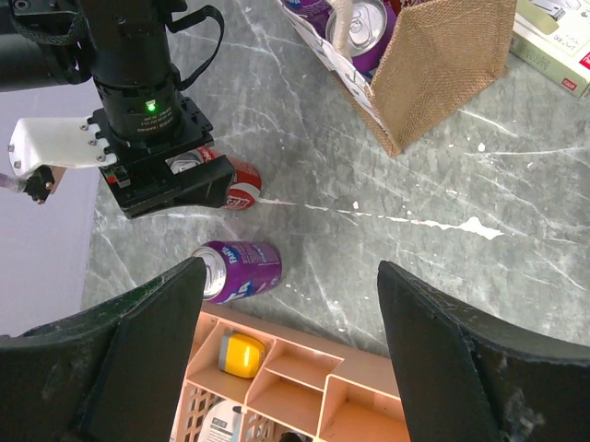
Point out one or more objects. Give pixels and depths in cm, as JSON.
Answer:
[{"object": "red can", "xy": [246, 178], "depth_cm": 43.1}, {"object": "purple can", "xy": [241, 269], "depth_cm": 36.7}]

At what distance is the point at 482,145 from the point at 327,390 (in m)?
0.285

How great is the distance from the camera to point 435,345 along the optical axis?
0.293ft

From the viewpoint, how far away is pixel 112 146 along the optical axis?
0.290 meters

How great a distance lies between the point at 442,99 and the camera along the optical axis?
35.9 cm

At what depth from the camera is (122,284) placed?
57.1cm

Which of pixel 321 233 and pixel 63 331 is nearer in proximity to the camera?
pixel 63 331

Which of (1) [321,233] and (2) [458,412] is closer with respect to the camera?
(2) [458,412]

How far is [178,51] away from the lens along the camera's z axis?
21.53 inches

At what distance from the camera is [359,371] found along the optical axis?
1.130 ft

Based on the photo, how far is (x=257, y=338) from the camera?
43.0 centimetres

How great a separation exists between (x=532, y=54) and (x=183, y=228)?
45.8 cm

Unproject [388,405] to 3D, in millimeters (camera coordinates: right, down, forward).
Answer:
(102, 197, 386)

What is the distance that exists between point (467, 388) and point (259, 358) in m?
0.366

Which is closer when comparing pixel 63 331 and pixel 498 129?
pixel 63 331

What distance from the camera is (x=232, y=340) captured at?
42.2 cm

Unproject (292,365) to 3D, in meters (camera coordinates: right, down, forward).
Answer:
(-0.002, 0.159, 0.403)

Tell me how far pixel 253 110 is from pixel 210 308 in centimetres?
26.7
